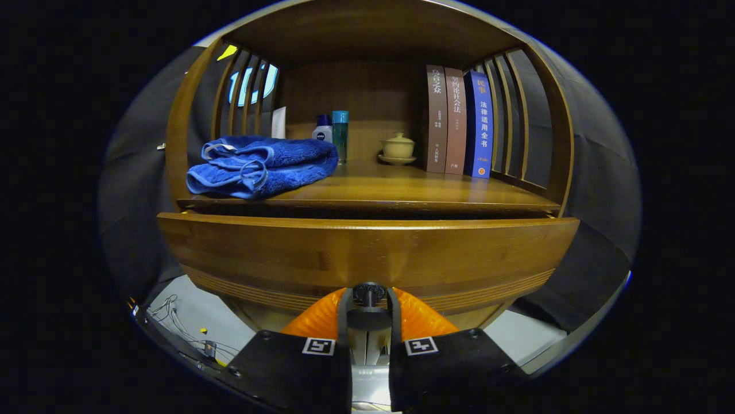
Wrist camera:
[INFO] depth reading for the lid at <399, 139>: 370 millimetres.
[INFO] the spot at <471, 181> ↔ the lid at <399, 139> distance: 192 millimetres.
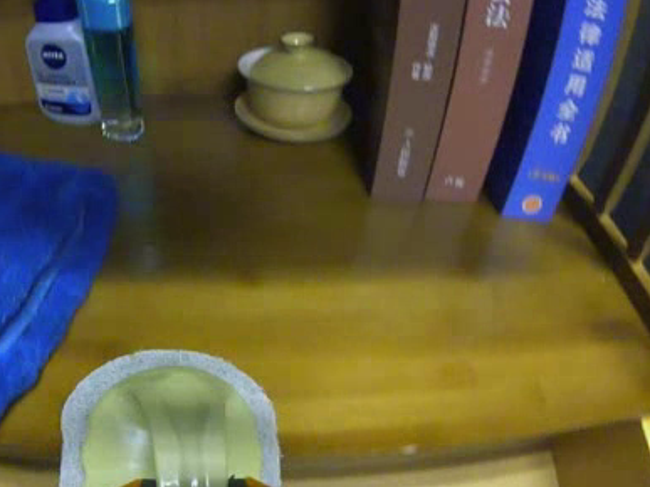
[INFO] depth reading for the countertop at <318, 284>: 295 millimetres.
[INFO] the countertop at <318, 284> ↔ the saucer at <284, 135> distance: 151 millimetres.
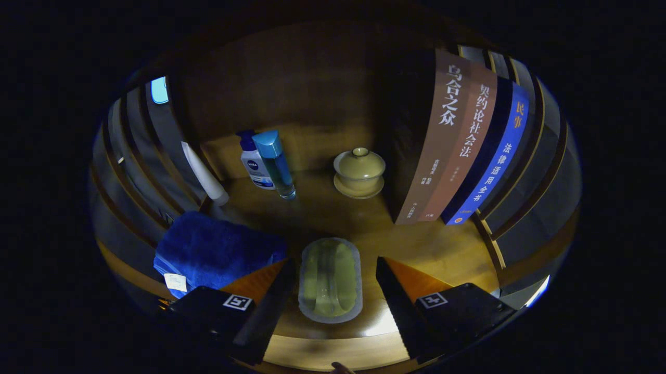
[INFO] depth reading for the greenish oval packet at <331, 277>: 159 millimetres.
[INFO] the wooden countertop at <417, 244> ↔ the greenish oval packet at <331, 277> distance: 136 millimetres.
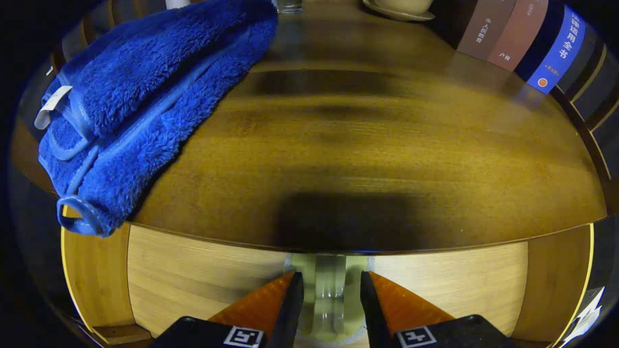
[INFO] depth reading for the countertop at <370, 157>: 90 millimetres.
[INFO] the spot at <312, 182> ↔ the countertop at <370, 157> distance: 27 millimetres.
